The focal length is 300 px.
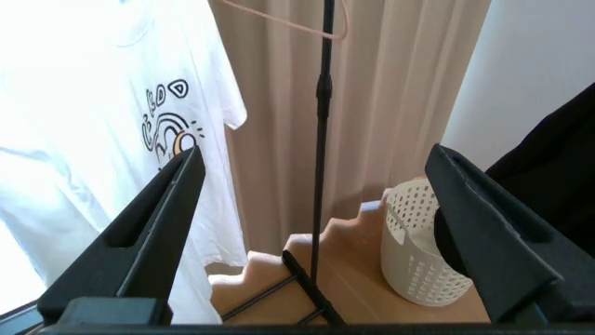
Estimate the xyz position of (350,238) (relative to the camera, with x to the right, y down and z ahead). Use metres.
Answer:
(0.237, 0.315, 1.370)

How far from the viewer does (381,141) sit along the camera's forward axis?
1.255m

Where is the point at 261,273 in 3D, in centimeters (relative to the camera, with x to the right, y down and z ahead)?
(-14.5, 42.3, 122.9)

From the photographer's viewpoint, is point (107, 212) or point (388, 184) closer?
point (107, 212)

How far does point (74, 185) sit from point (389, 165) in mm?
1291

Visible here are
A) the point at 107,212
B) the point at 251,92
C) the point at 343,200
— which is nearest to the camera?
the point at 107,212

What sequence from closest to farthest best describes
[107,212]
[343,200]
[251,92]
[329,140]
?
1. [107,212]
2. [251,92]
3. [329,140]
4. [343,200]

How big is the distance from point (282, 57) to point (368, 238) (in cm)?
92.3

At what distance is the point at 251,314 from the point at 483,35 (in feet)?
4.724

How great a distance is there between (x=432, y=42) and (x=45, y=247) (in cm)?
121.5

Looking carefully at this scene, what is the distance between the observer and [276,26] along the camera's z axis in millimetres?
716

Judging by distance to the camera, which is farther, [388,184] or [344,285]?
[388,184]

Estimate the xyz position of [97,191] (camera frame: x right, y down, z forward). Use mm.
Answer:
(-231, 26, 344)

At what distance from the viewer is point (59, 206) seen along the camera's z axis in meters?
0.293

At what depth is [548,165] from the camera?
1.619 ft

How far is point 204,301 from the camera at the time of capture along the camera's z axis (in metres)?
0.623

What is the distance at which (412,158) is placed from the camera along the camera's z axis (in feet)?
5.017

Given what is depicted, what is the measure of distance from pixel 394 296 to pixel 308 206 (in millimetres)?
474

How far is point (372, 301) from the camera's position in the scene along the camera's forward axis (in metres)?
1.134

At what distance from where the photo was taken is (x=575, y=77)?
1.054 metres

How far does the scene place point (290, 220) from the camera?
1272 millimetres

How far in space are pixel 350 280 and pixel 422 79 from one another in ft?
2.775

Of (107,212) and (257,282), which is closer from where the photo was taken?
(107,212)
